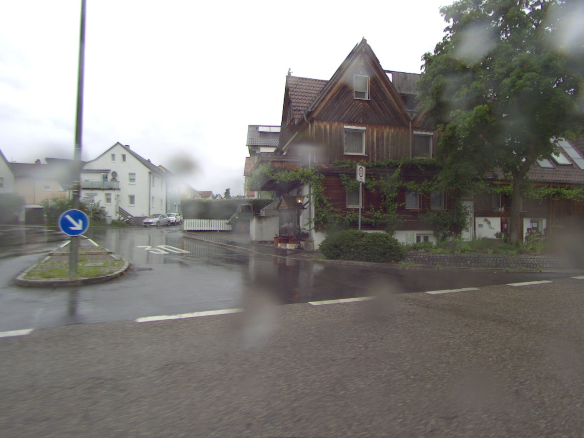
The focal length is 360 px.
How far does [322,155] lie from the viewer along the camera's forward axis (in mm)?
17047

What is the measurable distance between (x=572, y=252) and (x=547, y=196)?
9181 mm

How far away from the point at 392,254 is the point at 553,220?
14256 mm

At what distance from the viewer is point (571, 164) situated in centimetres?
2165

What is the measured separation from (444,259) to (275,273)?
31.3ft

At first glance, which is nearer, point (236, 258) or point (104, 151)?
point (236, 258)

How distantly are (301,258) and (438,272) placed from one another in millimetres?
6268

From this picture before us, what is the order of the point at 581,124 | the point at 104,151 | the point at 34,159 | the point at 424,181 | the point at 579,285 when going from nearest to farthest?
the point at 579,285 → the point at 581,124 → the point at 424,181 → the point at 104,151 → the point at 34,159

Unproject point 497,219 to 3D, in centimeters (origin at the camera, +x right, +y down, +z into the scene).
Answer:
(1116, 3, 1941)

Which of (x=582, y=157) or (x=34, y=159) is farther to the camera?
(x=34, y=159)

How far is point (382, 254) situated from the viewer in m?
12.5

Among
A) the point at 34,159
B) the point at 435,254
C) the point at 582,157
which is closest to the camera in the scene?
the point at 435,254

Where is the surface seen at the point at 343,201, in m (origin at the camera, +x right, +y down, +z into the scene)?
(2.47, -0.80, 17.22)

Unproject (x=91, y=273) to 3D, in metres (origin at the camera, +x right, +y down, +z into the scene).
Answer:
(-4.56, 1.18, 8.20)

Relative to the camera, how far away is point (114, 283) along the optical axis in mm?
8452

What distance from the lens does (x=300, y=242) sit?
1726 cm

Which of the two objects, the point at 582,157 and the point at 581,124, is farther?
the point at 582,157

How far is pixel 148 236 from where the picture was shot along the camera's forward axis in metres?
47.1

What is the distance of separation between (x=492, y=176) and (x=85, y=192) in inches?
1578

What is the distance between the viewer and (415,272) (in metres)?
12.3

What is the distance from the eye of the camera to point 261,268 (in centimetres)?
1901

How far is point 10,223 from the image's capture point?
147ft

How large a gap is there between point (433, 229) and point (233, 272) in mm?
15887
